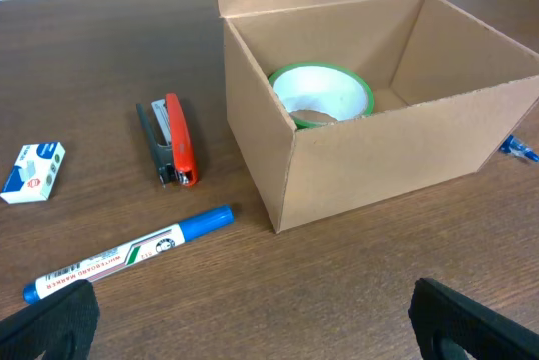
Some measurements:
[INFO] the box at (x=28, y=186) physical width: 1.3in
[INFO] length of the box at (x=28, y=186): 2.1in
[INFO] depth at the blue-capped white marker at (x=143, y=248): 8.5in
